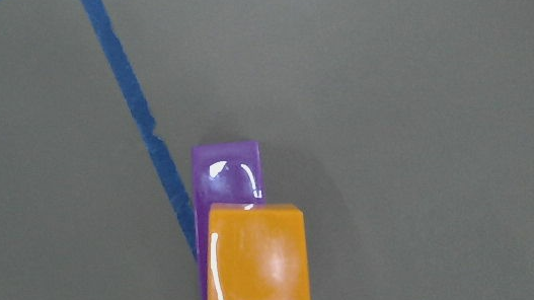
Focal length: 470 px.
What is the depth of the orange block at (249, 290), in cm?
15.0
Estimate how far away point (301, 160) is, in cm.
23.0
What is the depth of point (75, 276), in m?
0.23
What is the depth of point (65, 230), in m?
0.23
